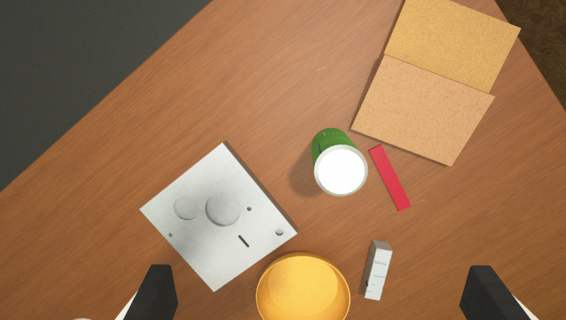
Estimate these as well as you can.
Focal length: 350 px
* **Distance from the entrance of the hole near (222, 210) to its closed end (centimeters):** 0.9
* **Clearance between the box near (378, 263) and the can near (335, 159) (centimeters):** 12.3
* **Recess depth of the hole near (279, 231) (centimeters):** 0.6
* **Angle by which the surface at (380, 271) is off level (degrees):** 0
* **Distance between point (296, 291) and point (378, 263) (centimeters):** 12.9
